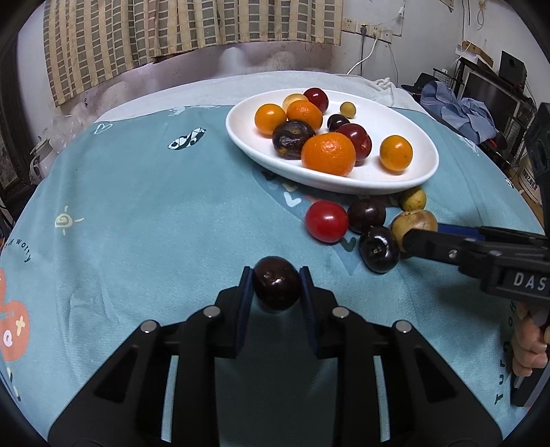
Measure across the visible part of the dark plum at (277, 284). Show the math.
Actual size ≈ 3.0 cm
Opposite edges: (277, 256), (277, 311)
Size in the image = 311 − 256 = 55 px
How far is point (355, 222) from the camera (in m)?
0.144
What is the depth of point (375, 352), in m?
0.063
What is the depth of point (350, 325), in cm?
6.8
